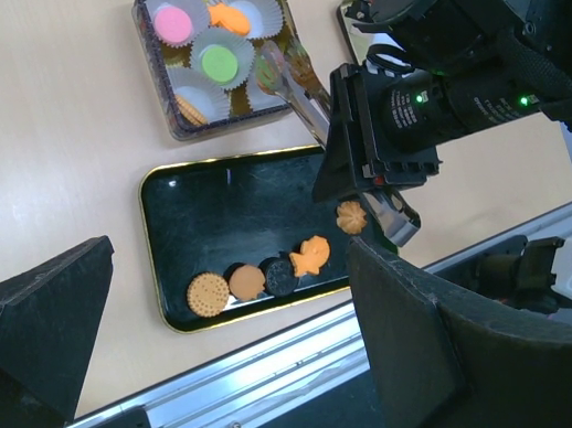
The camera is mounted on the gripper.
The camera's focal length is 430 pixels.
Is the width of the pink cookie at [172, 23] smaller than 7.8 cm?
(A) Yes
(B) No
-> (A) Yes
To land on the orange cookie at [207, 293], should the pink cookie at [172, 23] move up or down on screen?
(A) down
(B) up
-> (A) down
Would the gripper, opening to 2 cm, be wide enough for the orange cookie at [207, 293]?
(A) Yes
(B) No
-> (B) No
